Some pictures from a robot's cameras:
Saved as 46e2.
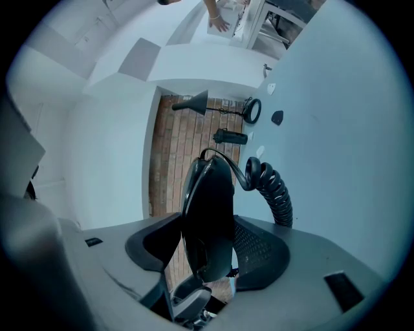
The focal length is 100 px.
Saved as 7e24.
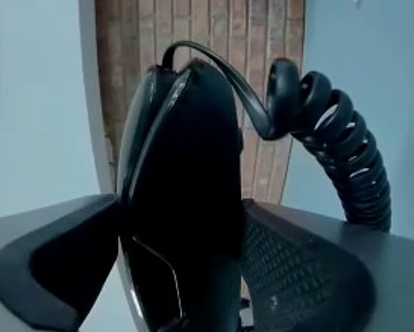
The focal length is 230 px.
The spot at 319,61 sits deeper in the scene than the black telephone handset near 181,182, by 43.8 cm.
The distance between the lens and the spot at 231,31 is 58.8 cm.
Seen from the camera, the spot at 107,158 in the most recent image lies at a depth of 79.4 cm.
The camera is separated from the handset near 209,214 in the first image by 7.5 cm.
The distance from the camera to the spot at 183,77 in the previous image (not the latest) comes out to 47.6 cm.
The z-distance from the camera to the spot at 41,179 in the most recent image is 77.8 cm.
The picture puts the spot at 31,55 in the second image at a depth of 52.3 cm.
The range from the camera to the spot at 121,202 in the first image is 58.2 cm.
